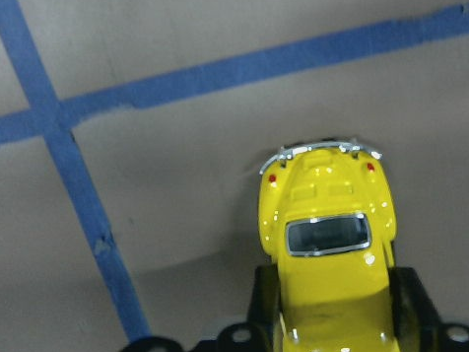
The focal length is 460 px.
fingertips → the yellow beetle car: 28 millimeters
